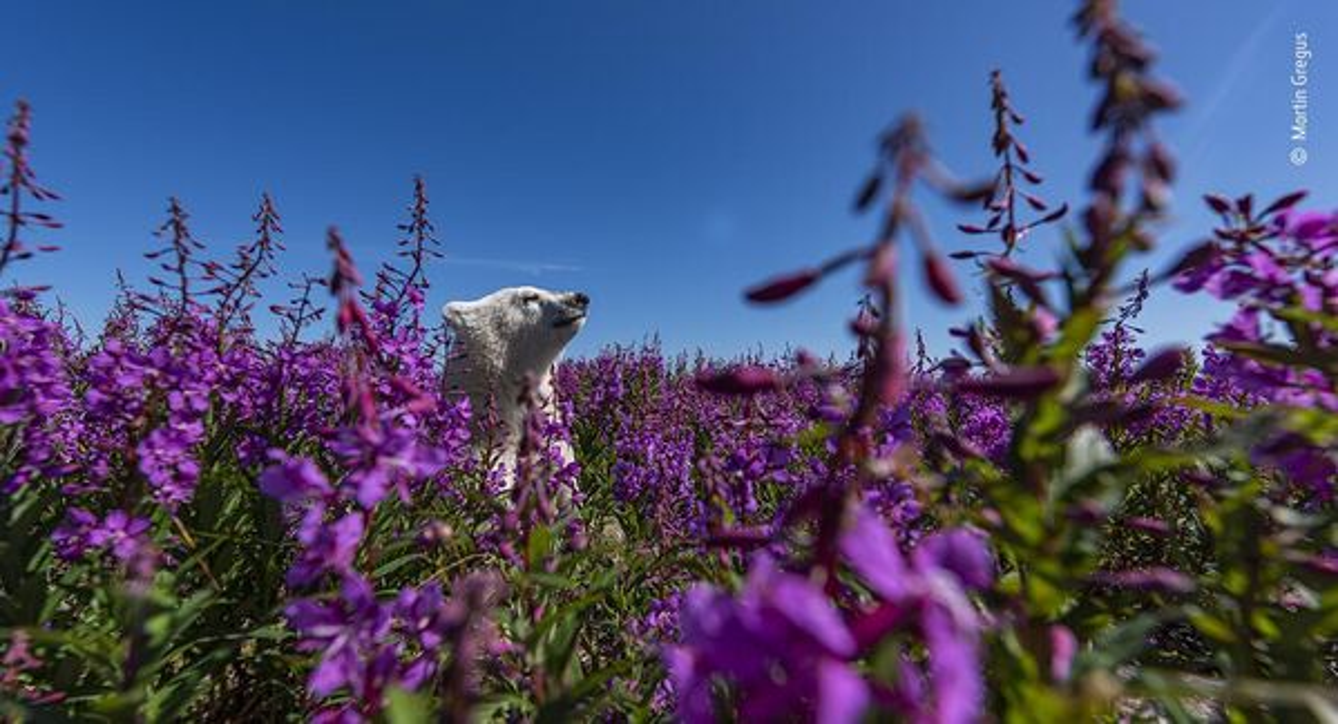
the surface at (280, 537) to the polar bear located at (510, 356) dist	771mm
which nearer the polar bear vs the surface at (1064, 557)	The surface at (1064, 557)
estimated depth of the surface at (280, 537)	757mm
distance from the surface at (1050, 555) to the surface at (1064, 557)	12mm
the surface at (1050, 555) camera depth	406mm
